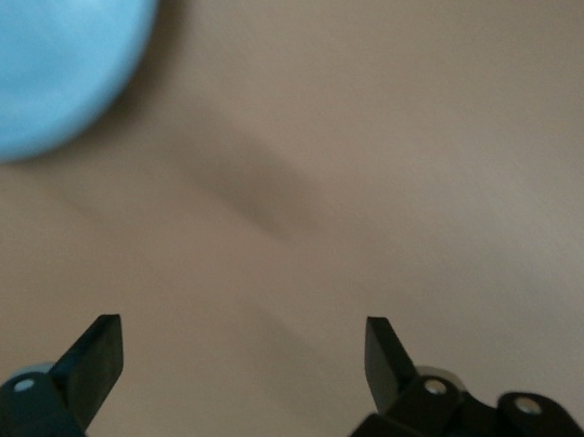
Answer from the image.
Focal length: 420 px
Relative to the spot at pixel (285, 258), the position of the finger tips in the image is lower.
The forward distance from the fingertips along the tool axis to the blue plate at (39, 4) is 2.5 in.
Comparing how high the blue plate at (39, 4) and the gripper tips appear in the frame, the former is higher.
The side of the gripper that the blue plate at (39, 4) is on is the left.
